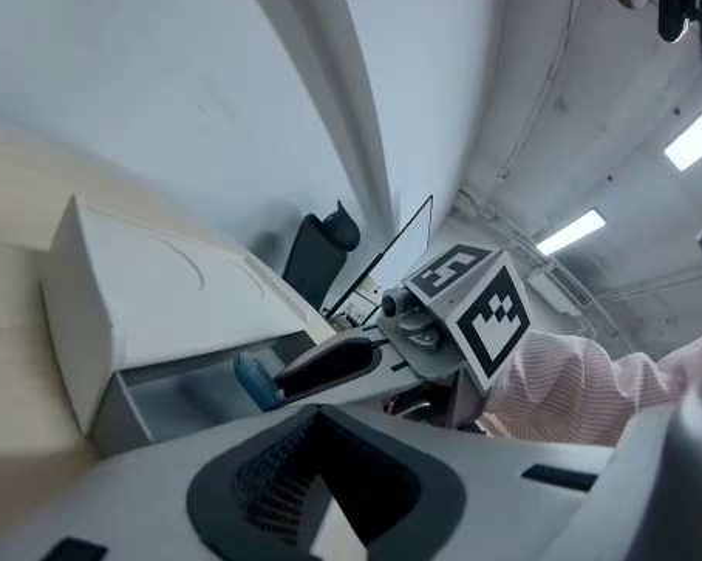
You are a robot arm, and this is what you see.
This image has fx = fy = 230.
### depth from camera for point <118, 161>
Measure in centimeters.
38.1

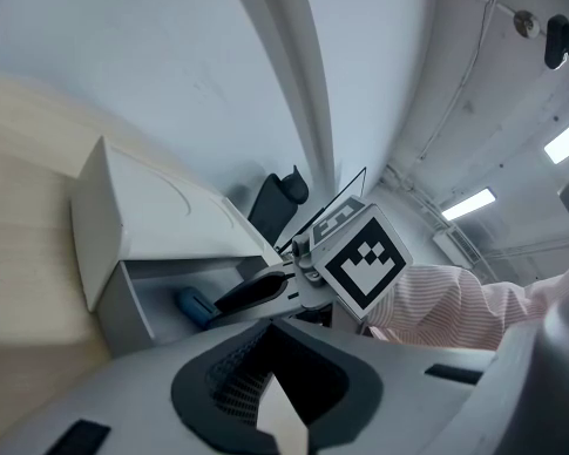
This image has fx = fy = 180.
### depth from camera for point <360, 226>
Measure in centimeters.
12.5

